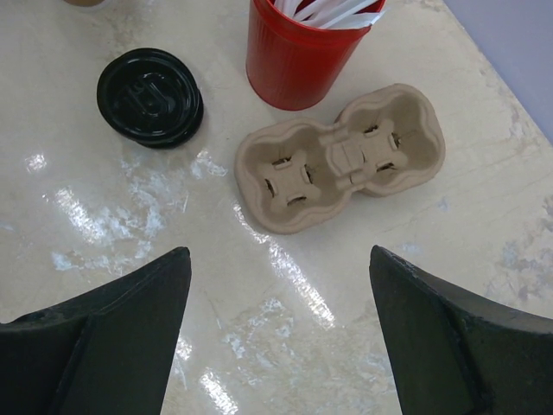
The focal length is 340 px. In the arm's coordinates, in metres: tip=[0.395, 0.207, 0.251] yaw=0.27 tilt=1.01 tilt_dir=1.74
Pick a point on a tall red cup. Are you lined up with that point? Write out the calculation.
Tall red cup: at (295, 60)
Where the gripper would land if it went straight down: (248, 254)
Gap right in the image ≈ 0.030 m
Gap up in the image ≈ 0.166 m
Image right, in the arm's axes = (cos(yaw), sin(yaw)) = (cos(0.27), sin(0.27)) = (0.964, 0.267)
Image up, in the arm's axes = (-sin(yaw), cos(yaw)) = (-0.267, 0.964)
Move = gap right × image right + gap up × image up = 0.030 × (0.964, 0.267) + 0.166 × (-0.267, 0.964) = (-0.015, 0.168) m
New position = tip + move = (0.395, 0.207) + (-0.015, 0.168) = (0.380, 0.375) m
Distance to move = √((-0.015)² + 0.168²) = 0.169 m
Lined up (within 0.02 m)? 0.169 ≥ 0.02, so no
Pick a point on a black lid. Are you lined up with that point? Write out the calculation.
Black lid: at (149, 95)
Where the gripper would land if it went straight down: (248, 254)
Gap right in the image ≈ -0.104 m
Gap up in the image ≈ 0.156 m
Image right, in the arm's axes = (cos(yaw), sin(yaw)) = (cos(0.27), sin(0.27)) = (0.964, 0.267)
Image up, in the arm's axes = (-sin(yaw), cos(yaw)) = (-0.267, 0.964)
Move = gap right × image right + gap up × image up = -0.104 × (0.964, 0.267) + 0.156 × (-0.267, 0.964) = (-0.142, 0.123) m
New position = tip + move = (0.395, 0.207) + (-0.142, 0.123) = (0.253, 0.330) m
Distance to move = √((-0.142)² + 0.123²) = 0.188 m
Lined up (within 0.02 m)? 0.188 ≥ 0.02, so no
